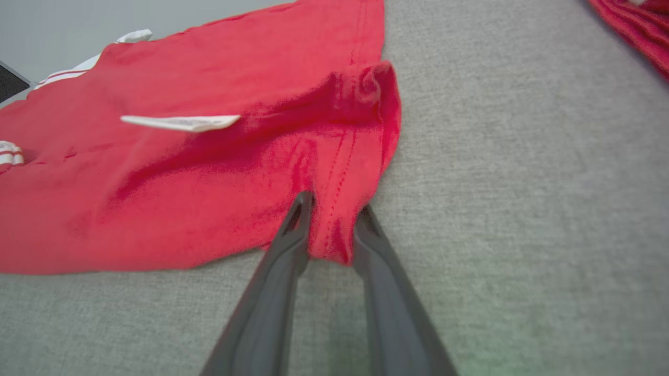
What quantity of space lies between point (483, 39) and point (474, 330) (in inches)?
5.47

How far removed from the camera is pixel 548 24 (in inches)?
5.02

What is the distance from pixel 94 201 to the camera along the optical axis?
13.4cm

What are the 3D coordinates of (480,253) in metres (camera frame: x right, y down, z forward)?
(0.049, 0.023, 0.083)

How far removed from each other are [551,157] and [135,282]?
178 mm

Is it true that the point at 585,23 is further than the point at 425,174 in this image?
Yes

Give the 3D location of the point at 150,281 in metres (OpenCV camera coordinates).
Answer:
(-0.080, 0.042, 0.109)

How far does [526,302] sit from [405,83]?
0.104m

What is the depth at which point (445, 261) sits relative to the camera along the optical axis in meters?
0.085

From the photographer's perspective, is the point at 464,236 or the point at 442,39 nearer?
the point at 464,236

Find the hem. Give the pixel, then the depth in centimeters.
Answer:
[335, 219], 8.9 centimeters

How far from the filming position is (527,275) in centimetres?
7.7

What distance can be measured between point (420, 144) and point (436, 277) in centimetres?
5.4

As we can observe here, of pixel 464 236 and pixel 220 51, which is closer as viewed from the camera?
pixel 464 236

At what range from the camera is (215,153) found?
0.122 meters

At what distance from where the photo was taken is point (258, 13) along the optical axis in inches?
8.37

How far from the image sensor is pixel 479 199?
0.300 ft

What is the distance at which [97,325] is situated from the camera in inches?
4.15
